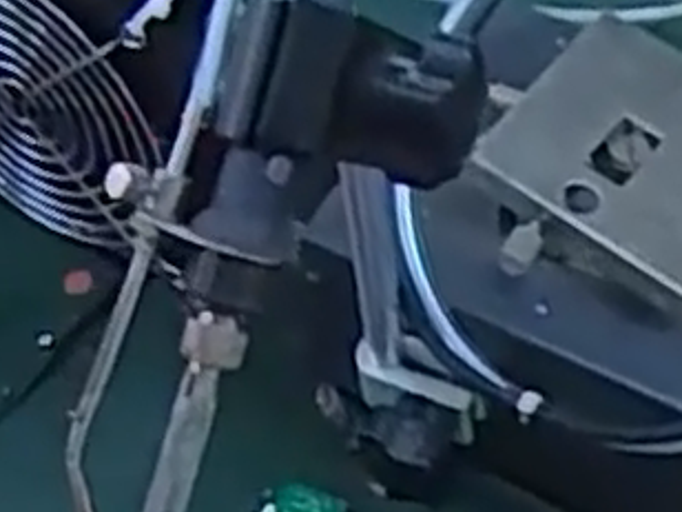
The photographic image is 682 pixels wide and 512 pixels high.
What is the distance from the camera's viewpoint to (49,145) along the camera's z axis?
46.1 cm

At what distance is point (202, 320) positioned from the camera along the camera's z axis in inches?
12.17

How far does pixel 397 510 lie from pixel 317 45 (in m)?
0.182

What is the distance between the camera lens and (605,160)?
0.396m

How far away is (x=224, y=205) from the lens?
30.4 centimetres

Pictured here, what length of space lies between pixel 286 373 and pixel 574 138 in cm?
11.7

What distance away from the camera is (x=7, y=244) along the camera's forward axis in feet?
1.631

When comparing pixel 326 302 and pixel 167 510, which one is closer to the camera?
pixel 167 510

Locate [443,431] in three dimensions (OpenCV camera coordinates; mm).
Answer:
(26, 46, 405)

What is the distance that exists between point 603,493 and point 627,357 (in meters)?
0.060

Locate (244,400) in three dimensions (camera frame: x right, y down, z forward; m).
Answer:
(-0.029, 0.043, 0.458)

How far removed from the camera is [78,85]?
0.426 m

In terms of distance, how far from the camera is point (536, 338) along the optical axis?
0.395 m

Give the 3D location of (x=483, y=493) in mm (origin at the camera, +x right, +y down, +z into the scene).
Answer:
(40, 67, 439)

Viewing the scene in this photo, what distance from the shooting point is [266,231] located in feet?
0.999

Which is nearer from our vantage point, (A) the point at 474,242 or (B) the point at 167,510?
(B) the point at 167,510

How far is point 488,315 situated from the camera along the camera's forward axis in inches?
15.72

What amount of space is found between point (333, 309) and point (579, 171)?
8.8 centimetres

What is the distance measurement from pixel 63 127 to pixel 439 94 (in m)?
0.181

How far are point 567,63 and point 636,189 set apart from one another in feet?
0.125
